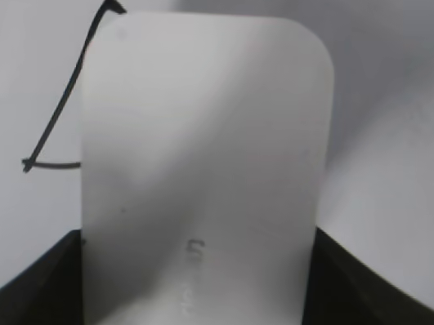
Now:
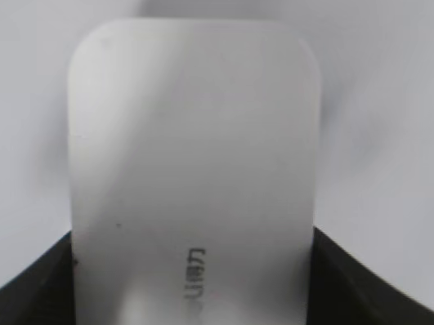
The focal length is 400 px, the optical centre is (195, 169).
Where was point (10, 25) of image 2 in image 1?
out of view
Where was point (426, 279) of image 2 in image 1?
out of view
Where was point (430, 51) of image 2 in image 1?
out of view
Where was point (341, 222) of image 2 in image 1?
out of view
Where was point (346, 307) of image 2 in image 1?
on the gripper
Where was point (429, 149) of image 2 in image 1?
out of view
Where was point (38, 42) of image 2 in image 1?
out of view
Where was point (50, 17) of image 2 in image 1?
out of view
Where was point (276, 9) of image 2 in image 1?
out of view
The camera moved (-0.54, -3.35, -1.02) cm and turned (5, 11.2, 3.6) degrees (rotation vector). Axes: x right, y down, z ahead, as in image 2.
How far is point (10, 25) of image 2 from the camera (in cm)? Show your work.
Match in image 1: out of view, so can't triangulate
Depth by eye ≈ 16.7 cm
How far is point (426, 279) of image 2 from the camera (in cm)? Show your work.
Match in image 1: out of view, so can't triangulate
Depth by eye ≈ 20.4 cm
